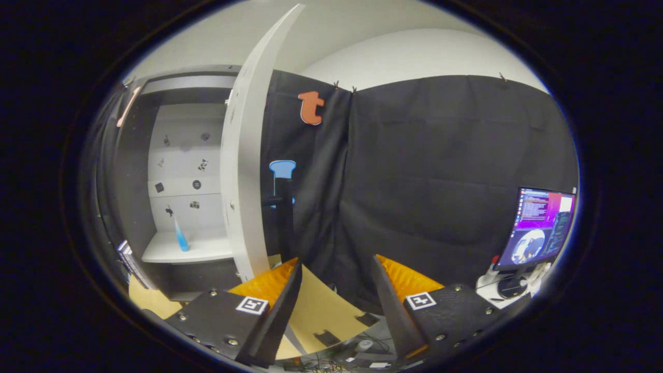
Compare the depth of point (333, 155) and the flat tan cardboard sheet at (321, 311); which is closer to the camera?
The flat tan cardboard sheet at (321, 311)

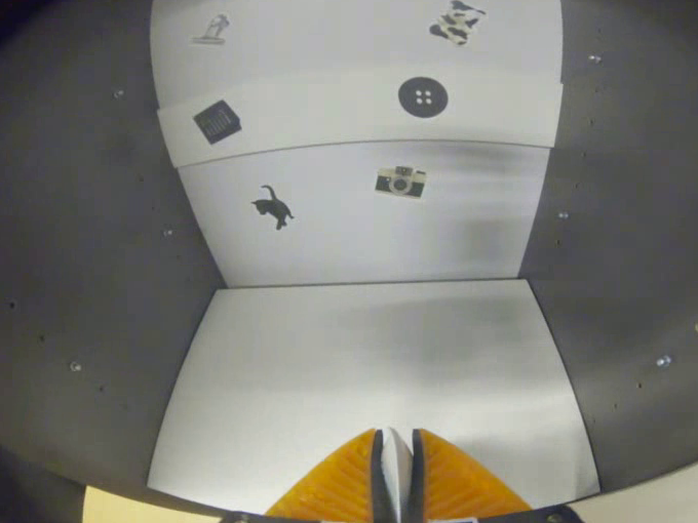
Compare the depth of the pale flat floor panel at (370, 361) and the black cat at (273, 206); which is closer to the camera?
The pale flat floor panel

